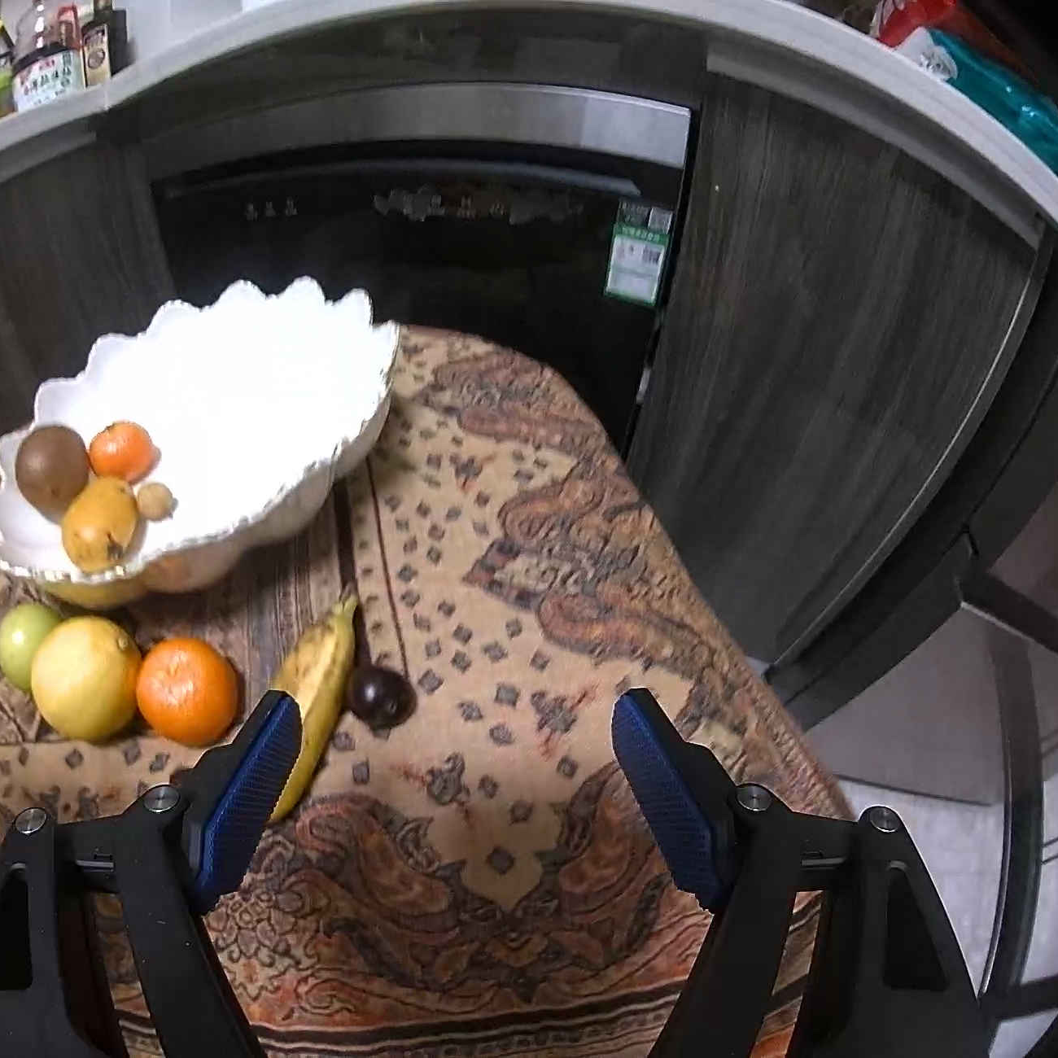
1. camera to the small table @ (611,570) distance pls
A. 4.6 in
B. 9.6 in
B.
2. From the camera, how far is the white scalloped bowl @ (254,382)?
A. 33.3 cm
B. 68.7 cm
A.
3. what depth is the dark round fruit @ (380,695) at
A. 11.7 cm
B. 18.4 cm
B.
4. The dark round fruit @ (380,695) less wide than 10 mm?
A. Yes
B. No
B.
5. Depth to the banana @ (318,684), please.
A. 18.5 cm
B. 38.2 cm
A.
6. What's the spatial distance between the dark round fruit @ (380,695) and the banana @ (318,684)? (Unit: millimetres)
25 mm
